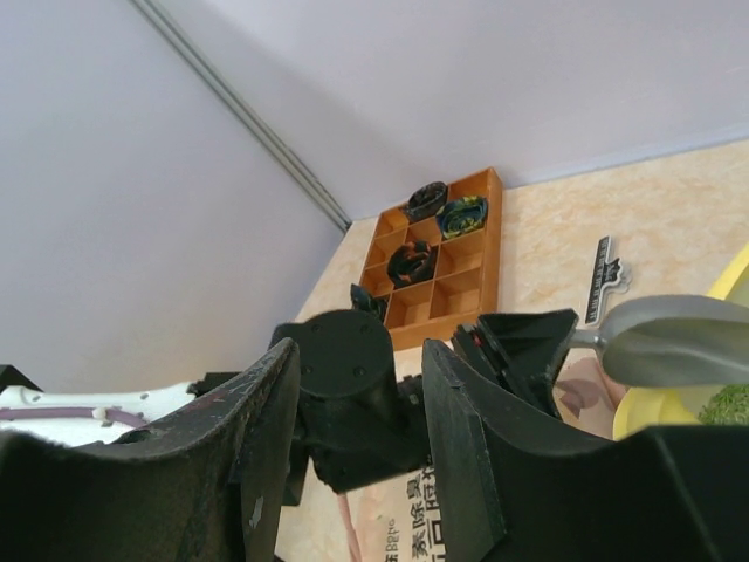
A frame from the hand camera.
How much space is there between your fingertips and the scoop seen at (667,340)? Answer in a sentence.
The scoop seen at (667,340) is located 27.3 cm from the end effector's fingertips.
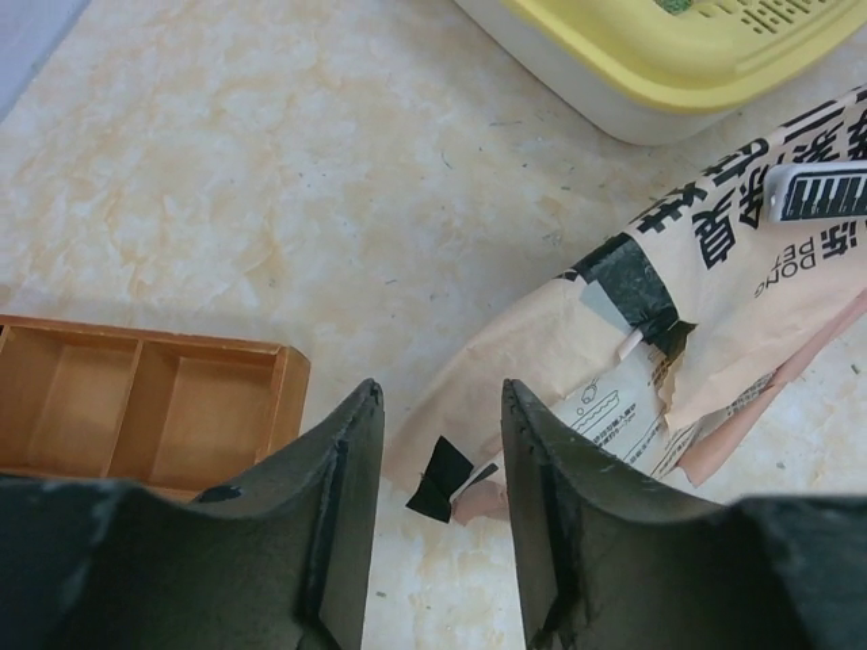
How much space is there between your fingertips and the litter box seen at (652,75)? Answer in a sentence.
The litter box seen at (652,75) is located 25.9 cm from the end effector's fingertips.
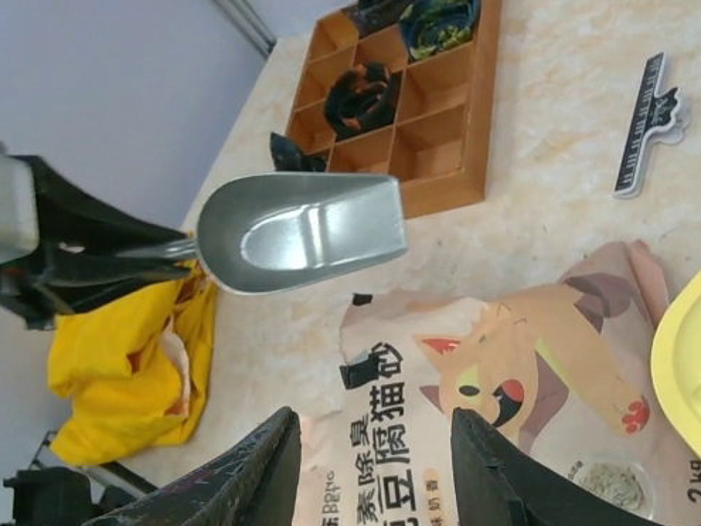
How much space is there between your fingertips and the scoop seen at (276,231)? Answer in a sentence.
The scoop seen at (276,231) is located 27.5 cm from the end effector's fingertips.
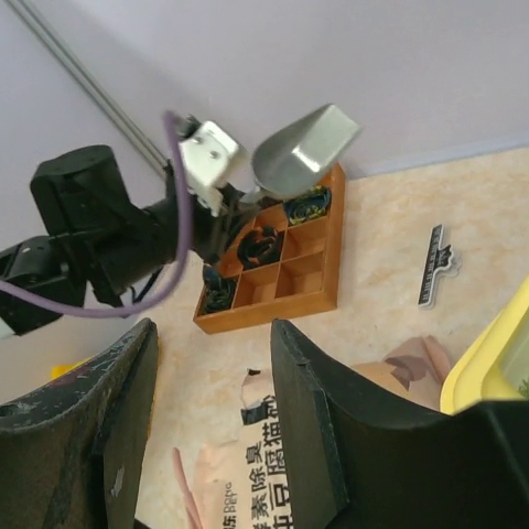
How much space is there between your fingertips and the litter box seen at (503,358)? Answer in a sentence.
The litter box seen at (503,358) is located 37.9 cm from the end effector's fingertips.
